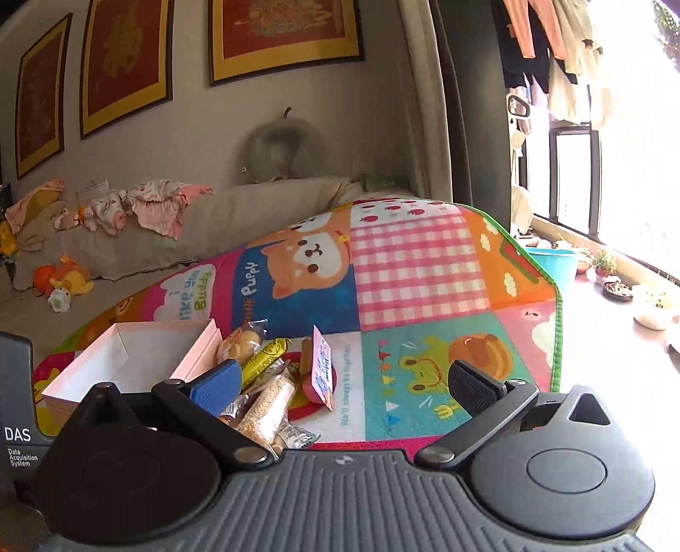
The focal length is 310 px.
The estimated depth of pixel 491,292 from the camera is 44.7cm.
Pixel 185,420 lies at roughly 6.7cm from the camera.
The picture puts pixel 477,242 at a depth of 48.4cm.
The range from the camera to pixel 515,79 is 137.0cm.
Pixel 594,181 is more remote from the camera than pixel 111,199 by 80.8cm.
